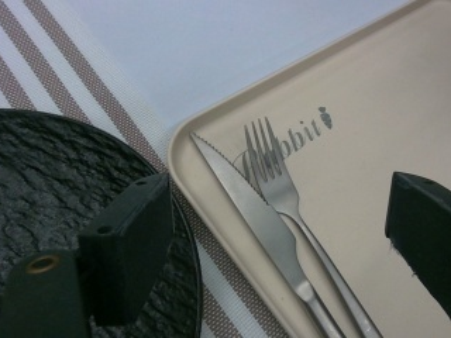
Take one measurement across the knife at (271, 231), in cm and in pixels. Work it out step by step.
Physical span ≈ 2.0 cm
Edges: (258, 240), (284, 223)
Span in the image = √((284 − 258)² + (240 − 223)²) = 31 px
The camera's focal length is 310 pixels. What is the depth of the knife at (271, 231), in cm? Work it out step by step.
Depth = focal length × physical span / span in the image = 310 × 2.0 / 31 = 20.0 cm
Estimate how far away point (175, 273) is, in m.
0.16
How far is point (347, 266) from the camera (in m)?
0.19
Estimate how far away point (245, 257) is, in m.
0.18
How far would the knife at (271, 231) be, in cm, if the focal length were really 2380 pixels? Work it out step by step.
Depth = focal length × physical span / span in the image = 2380 × 2.0 / 31 = 153.5 cm
